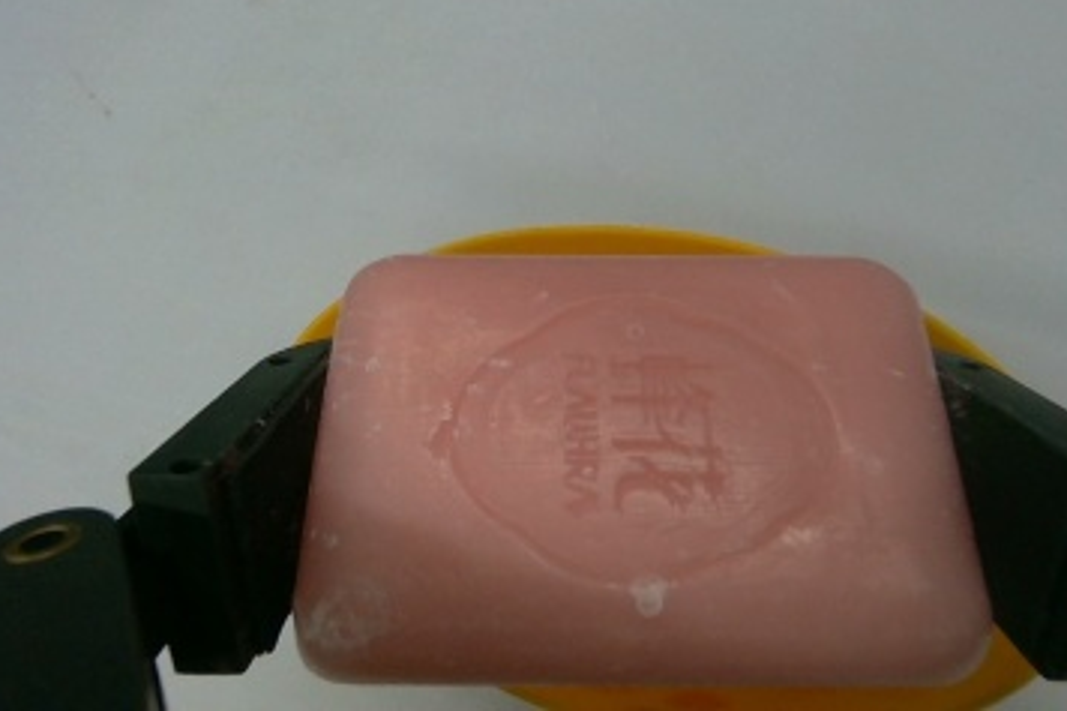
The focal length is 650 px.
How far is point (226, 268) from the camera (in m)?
0.20
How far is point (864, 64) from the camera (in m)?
0.18
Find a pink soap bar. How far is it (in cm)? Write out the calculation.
Location: (636, 490)
Endpoints: (317, 468), (955, 473)
Size in pixels = √((955 - 317)² + (473 - 468)²) = 638 px
Actual size ≈ 7.4 cm
Distance from the camera = focal length × actual size / size in pixels = 650 × 7.4 / 638 = 7.5 cm
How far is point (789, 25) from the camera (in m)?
0.19
